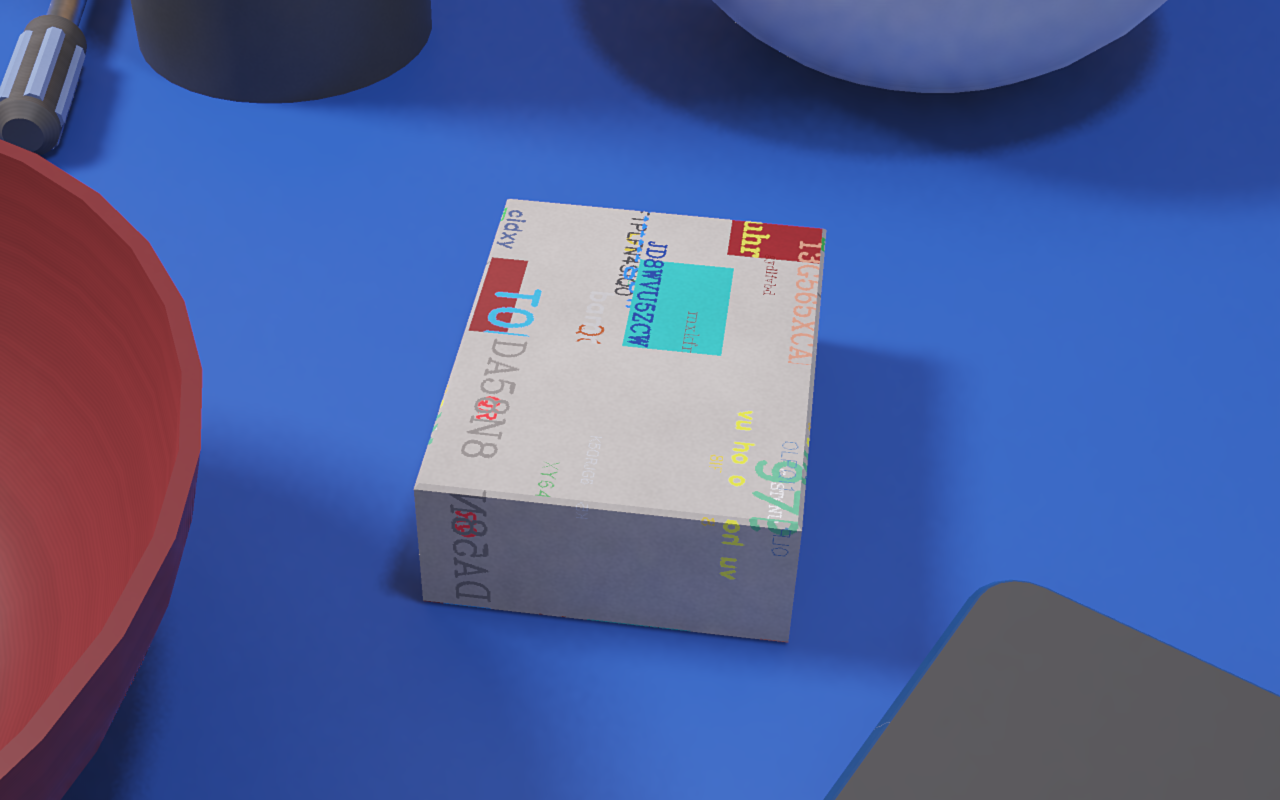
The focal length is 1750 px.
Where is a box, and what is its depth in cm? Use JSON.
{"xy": [628, 423], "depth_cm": 30.2}
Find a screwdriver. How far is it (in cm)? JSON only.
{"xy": [43, 78], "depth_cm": 40.7}
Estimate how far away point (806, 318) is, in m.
0.33
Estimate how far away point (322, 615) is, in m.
0.31
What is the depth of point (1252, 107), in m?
0.44
